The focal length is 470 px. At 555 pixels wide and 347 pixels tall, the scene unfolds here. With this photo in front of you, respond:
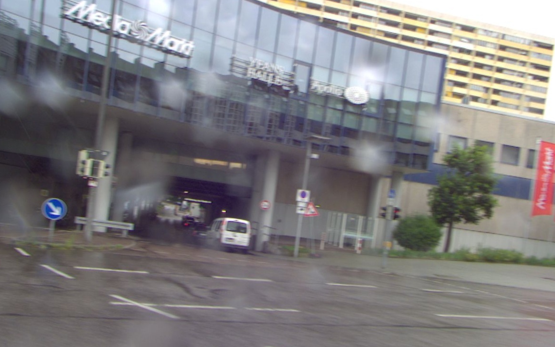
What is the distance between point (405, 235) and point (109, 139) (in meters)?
18.6

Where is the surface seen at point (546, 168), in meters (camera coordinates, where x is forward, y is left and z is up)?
(32.36, -17.96, 0.22)

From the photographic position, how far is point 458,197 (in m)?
31.0

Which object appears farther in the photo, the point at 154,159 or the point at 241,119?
the point at 154,159

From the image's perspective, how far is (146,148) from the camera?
3321cm

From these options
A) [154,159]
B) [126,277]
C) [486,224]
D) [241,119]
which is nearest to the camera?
[126,277]

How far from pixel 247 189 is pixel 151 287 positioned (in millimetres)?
28210

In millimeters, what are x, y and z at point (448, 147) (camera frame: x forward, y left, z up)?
(38166, -13560, 1912)

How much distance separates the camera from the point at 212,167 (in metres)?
34.1

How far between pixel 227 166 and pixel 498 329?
27.3m

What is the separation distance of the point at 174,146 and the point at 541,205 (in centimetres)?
2522

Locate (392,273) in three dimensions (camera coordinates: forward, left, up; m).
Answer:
(18.77, -4.63, -3.90)

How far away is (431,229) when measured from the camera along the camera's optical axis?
29.5 meters

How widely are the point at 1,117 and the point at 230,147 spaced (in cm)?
1559

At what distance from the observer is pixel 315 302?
8.70 metres

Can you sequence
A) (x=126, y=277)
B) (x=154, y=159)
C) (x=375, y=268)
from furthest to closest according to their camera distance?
(x=154, y=159) → (x=375, y=268) → (x=126, y=277)

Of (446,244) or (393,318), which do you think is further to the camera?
(446,244)

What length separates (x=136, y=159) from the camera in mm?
32992

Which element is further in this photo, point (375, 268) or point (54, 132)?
point (54, 132)

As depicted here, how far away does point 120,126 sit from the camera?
27.0m

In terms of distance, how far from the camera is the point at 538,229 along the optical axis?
1556 inches

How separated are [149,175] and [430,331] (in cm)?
3014

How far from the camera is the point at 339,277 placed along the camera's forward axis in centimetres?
1440
